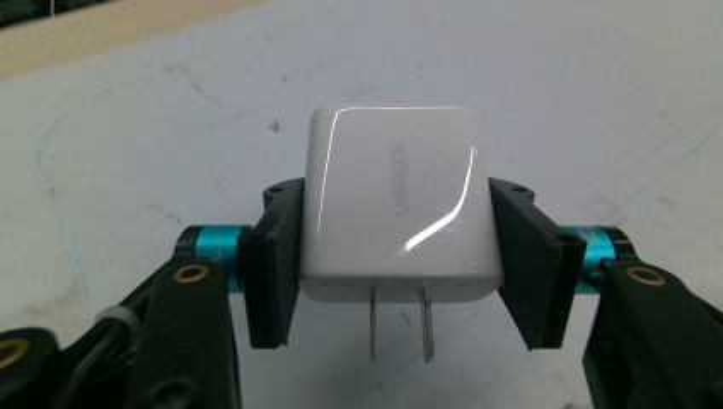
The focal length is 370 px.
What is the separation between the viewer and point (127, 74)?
7.28 inches

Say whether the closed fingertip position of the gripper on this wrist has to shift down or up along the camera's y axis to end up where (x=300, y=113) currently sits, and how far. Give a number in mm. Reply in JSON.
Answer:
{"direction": "up", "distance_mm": 51}

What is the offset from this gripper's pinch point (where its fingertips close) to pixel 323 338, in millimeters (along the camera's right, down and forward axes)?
(-23, 37, 10)

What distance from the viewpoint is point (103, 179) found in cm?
15.2

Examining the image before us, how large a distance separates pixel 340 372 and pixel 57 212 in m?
0.126

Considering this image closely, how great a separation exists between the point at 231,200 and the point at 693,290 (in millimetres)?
181

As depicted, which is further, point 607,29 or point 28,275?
point 607,29

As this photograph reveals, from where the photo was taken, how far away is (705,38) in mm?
220

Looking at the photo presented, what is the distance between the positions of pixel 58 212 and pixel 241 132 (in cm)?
7.7

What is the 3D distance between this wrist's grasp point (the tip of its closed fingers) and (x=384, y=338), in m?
0.039

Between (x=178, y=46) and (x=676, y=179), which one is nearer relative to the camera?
(x=676, y=179)

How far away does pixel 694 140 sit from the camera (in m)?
0.177

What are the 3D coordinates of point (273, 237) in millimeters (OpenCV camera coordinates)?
(-18, 7, 75)

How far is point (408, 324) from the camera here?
12.7 centimetres

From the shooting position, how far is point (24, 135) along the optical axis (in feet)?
0.533

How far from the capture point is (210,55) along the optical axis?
0.638ft

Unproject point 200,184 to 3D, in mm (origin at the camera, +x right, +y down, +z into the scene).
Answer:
(-67, -8, 153)

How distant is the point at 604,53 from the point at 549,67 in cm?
3.8

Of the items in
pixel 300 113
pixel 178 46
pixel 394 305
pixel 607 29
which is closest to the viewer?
pixel 394 305

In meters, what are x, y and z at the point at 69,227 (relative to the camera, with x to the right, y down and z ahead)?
(-0.112, 0.009, 0.141)

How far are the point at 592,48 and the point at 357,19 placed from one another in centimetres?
13.7

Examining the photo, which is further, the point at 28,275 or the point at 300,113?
the point at 300,113

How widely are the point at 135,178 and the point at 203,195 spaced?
0.031 meters

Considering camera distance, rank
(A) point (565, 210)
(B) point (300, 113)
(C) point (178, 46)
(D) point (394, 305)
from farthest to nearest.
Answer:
(C) point (178, 46) → (B) point (300, 113) → (A) point (565, 210) → (D) point (394, 305)

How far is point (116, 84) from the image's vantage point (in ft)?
0.594

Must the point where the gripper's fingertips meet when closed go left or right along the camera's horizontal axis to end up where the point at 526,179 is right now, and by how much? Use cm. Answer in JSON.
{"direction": "right", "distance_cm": 6.2}

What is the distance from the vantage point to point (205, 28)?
0.207 m
